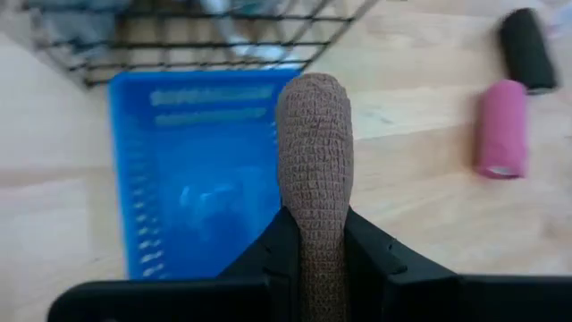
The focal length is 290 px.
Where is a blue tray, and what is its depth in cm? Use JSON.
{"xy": [201, 179], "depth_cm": 20.9}
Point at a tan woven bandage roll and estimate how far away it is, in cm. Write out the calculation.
Position in the image: (313, 152)
Edge pixels: (282, 199), (349, 196)
Apparent size = sqrt((349 - 282)^2 + (199 - 196)^2) = 67 px
Physical size ≈ 2.2 cm
Distance from the camera = focal length * physical size / apparent size = 290 * 2.2 / 67 = 9.5 cm
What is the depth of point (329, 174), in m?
0.091
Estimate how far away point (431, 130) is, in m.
0.291
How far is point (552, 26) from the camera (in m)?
0.401
